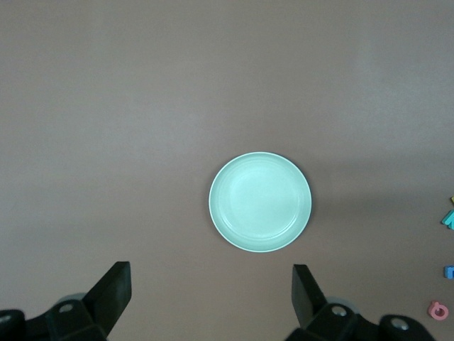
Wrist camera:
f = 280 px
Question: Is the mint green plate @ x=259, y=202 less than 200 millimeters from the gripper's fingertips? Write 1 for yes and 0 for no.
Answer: 0

